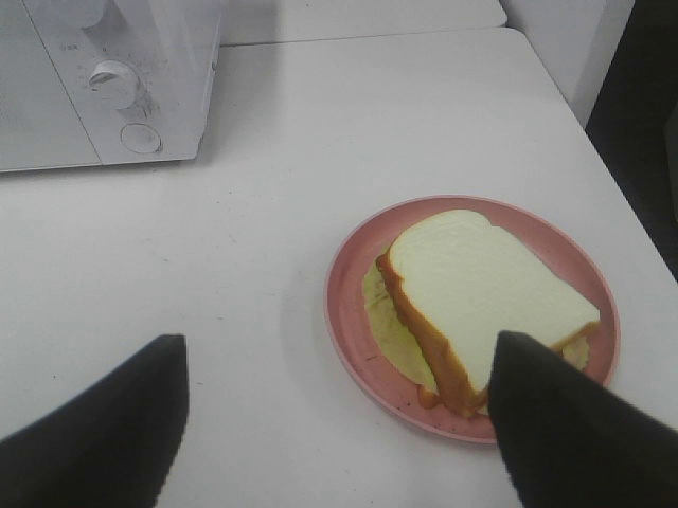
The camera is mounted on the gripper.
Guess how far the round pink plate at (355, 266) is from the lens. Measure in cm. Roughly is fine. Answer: 42 cm
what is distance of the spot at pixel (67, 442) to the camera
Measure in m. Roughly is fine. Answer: 0.07 m
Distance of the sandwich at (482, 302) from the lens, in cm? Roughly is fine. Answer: 36 cm
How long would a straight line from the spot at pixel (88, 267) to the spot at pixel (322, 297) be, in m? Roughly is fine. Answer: 0.21 m
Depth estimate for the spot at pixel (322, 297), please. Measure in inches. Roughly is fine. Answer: 17 in
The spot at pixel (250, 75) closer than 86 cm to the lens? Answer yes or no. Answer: Yes
